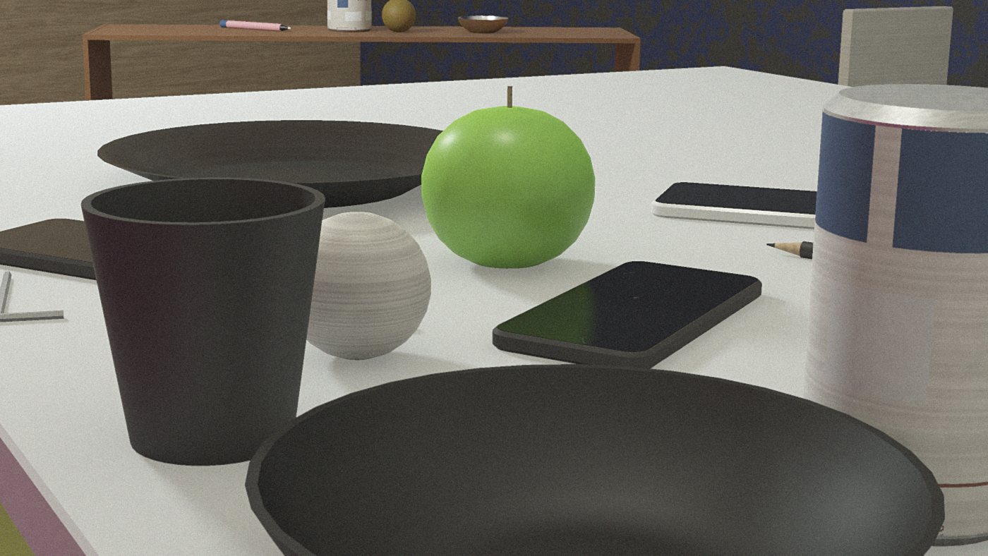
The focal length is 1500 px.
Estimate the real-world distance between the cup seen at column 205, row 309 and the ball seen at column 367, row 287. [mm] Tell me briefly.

About 107 mm.

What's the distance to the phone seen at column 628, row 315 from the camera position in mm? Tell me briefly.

615 mm, roughly.

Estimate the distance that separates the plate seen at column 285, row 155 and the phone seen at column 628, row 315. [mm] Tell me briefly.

I get 433 mm.

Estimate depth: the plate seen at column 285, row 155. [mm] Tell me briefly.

I'd estimate 991 mm.

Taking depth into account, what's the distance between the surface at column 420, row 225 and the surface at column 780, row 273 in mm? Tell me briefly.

Somewhere around 203 mm.

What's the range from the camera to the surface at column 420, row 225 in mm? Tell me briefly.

Close to 817 mm.

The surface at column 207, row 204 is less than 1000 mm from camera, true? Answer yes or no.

yes

